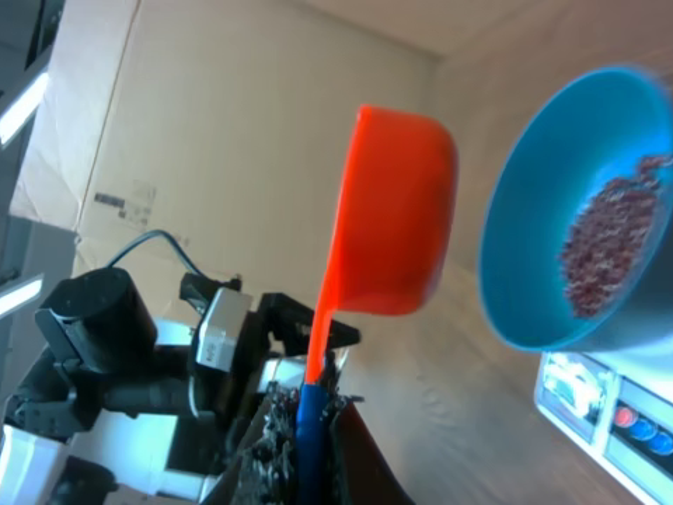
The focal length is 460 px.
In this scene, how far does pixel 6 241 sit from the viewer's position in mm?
3416

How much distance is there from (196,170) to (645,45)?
85.2 cm

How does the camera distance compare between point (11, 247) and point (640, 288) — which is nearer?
point (640, 288)

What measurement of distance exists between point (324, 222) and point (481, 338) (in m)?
0.636

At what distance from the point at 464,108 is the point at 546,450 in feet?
1.810

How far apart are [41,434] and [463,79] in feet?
2.558

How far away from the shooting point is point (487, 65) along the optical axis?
0.708 m

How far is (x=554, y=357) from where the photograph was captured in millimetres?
361

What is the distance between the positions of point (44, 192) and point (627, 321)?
1.132 meters

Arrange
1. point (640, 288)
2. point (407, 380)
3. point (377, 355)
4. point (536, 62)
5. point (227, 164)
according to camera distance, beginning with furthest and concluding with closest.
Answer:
point (227, 164) → point (377, 355) → point (407, 380) → point (536, 62) → point (640, 288)

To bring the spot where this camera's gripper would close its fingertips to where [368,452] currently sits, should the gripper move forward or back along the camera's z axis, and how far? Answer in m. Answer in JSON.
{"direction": "back", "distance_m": 0.029}

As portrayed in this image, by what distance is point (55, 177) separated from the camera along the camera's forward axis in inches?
39.14

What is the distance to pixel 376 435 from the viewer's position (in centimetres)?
74.6

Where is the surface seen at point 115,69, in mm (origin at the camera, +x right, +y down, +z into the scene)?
(-466, -386, 940)

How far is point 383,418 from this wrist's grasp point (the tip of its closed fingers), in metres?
0.682

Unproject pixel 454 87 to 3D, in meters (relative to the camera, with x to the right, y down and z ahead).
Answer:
(0.214, -0.299, 0.828)

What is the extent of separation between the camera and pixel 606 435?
11.73 inches

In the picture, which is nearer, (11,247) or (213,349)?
(213,349)

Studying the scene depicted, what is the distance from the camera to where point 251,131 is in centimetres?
100.9

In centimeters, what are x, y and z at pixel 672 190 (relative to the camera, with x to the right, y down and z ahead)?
(14.0, -2.6, 19.2)

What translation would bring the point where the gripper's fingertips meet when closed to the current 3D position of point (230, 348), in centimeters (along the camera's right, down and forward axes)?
(-6.6, 2.8, 20.0)

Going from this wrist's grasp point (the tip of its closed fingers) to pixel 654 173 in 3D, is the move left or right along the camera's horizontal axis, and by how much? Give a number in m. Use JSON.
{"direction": "right", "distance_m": 0.195}

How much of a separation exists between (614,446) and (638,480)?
0.076 feet

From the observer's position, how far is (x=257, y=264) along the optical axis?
1087 millimetres

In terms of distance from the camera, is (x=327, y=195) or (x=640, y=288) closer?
(x=640, y=288)

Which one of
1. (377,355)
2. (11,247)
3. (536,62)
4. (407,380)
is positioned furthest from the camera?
(11,247)

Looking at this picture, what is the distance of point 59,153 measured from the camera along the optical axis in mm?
982
